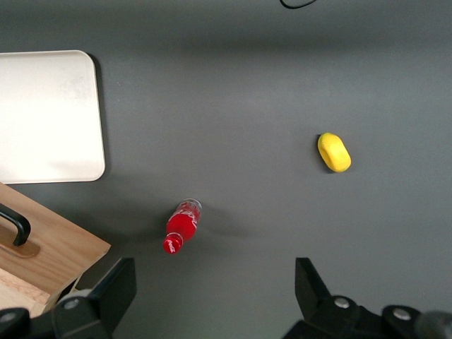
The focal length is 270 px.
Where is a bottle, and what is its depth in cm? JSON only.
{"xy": [182, 222], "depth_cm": 47.3}
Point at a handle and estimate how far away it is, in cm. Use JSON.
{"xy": [11, 215], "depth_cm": 32.0}
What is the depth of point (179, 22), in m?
0.547
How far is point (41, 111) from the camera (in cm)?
57.3
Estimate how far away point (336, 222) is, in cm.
61.0
